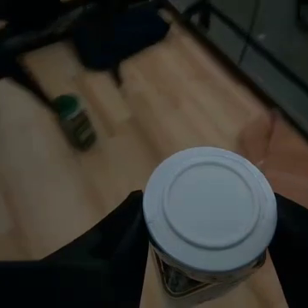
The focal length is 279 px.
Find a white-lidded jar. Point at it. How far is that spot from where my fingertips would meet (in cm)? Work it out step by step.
Where the fingertips would meet: pixel (212, 203), depth ≈ 10.9 cm
White-lidded jar: pixel (209, 205), depth ≈ 9.3 cm
Ahead = object depth − fingertip depth = 9.3 − 10.9 = -1.6 cm
Right of the fingertips ≈ -0.3 cm
Down from the fingertips ≈ -0.2 cm
Total distance = √(ahead² + right² + down²) = √((-1.6)² + (-0.3)² + (-0.2)²) = 1.6 cm
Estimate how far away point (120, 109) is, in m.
0.59
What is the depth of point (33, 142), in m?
0.53
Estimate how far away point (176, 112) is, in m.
0.59
